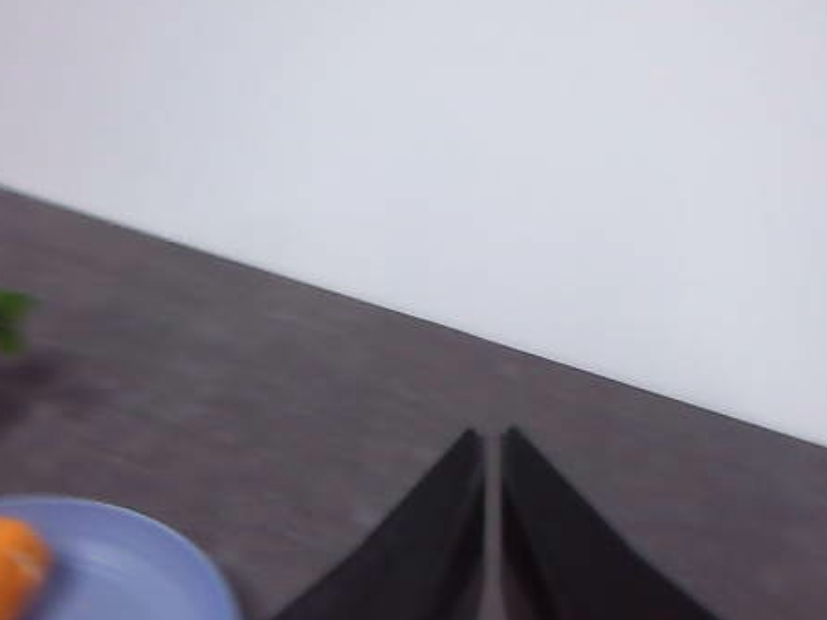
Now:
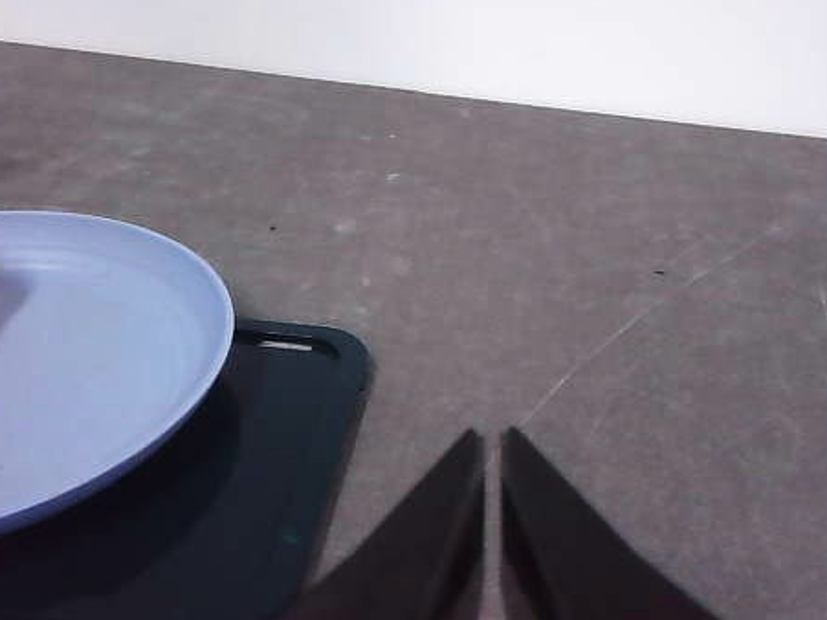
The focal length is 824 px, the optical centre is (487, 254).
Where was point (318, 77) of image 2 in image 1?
[384, 306]
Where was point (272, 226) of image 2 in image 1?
[304, 511]
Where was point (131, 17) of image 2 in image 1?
[231, 226]
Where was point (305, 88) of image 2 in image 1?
[370, 319]
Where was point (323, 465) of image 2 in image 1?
out of view
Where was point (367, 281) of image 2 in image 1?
hidden
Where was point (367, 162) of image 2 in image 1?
[407, 430]
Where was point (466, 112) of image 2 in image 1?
[513, 369]
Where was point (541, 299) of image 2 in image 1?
out of view
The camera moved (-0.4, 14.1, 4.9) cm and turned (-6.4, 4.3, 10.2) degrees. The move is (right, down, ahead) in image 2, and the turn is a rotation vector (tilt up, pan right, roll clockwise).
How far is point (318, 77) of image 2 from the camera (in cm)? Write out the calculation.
Same point in image 1: (384, 306)
Lens distortion: small
Without the rotation = (384, 306) rotated by (6.4, -4.3, -10.2) degrees = (324, 238)
Shift in y = 238 - 77 = 161 px
Pixels from centre = 238 - 254 = -16 px
Depth = (focal length * move down - pixels from centre * move ahead) / shift = (824 * 14.1 - (-16) * 4.9) / 161 = (11618.4 - (-78.4)) / 161 = 11696.8 / 161 = 72.7 cm
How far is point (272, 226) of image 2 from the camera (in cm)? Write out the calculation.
Same point in image 1: (304, 511)
Lens distortion: small
Without the rotation = (304, 511) rotated by (6.4, -4.3, -10.2) degrees = (285, 450)
Shift in y = 450 - 226 = 224 px
Pixels from centre = 450 - 254 = 196 px
Depth = (focal length * move down - pixels from centre * move ahead) / shift = (824 * 14.1 - 196 * 4.9) / 224 = (11618.4 - 960.4) / 224 = 10658 / 224 = 47.6 cm
